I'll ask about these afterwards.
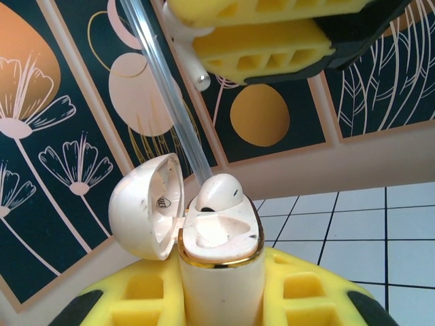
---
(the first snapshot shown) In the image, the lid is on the left.
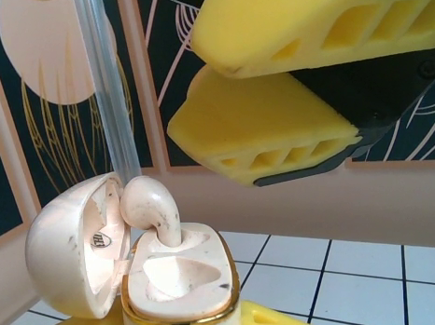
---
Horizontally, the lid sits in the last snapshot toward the left.
